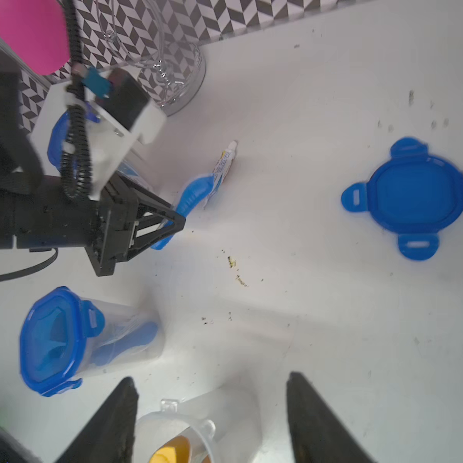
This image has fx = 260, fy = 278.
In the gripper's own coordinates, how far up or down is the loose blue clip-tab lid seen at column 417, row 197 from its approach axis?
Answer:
up: 10 mm
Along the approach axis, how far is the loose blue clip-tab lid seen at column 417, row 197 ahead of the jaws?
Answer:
195 mm
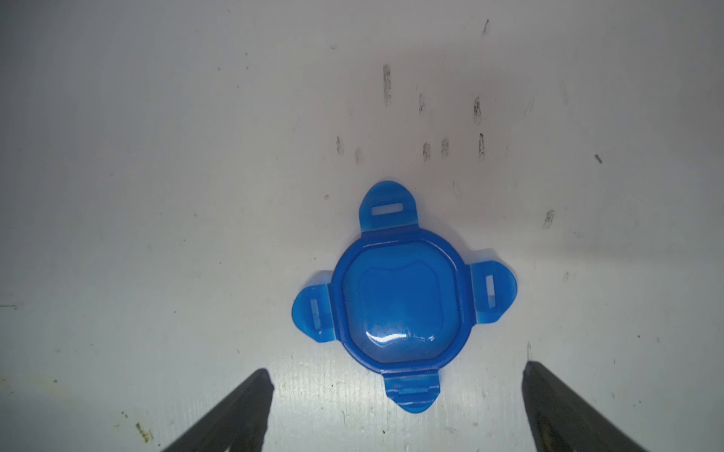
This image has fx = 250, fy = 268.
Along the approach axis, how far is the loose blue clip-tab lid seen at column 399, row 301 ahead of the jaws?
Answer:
52 mm
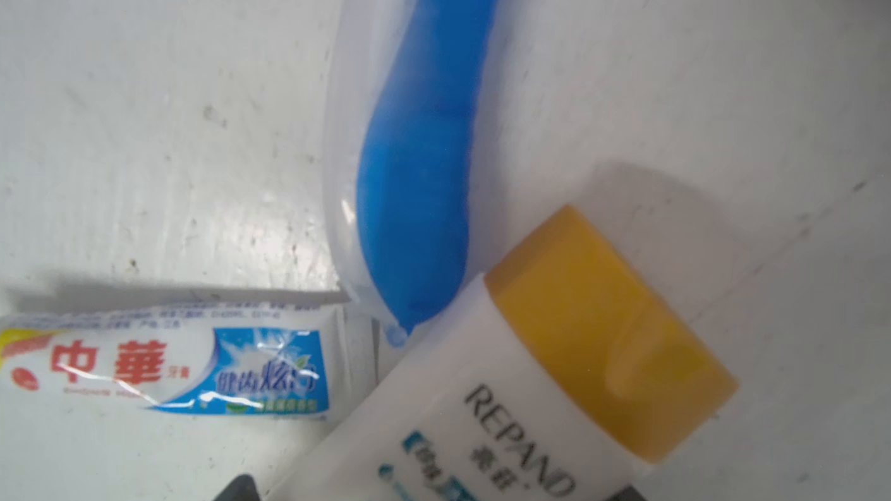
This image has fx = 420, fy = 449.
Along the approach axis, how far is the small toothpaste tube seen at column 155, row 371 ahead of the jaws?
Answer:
11 mm
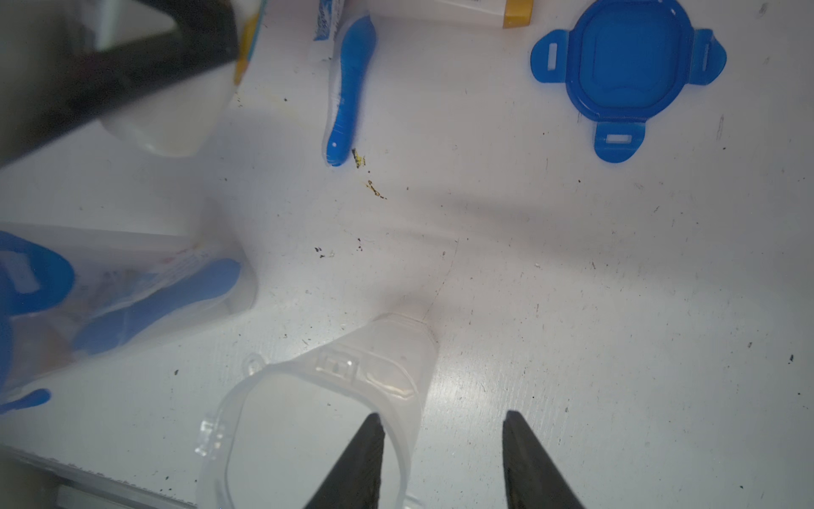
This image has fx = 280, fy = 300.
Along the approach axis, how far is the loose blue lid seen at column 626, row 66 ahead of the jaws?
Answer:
171 mm
